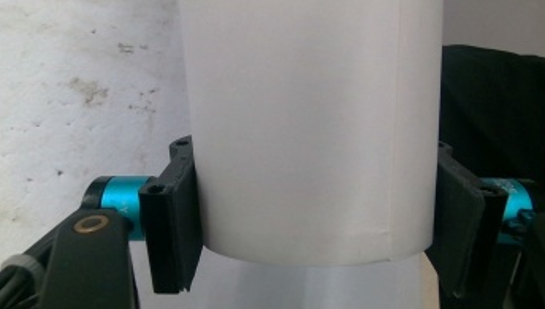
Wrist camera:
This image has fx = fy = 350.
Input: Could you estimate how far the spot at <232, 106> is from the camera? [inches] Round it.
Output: The depth is 3 in.
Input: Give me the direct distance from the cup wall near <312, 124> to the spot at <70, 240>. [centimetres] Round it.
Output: The distance is about 5 cm.
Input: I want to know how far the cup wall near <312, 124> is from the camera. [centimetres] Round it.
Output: It's roughly 7 cm from the lens.
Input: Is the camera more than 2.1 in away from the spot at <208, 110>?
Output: Yep
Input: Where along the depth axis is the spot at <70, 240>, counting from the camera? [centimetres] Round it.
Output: Close to 7 cm.
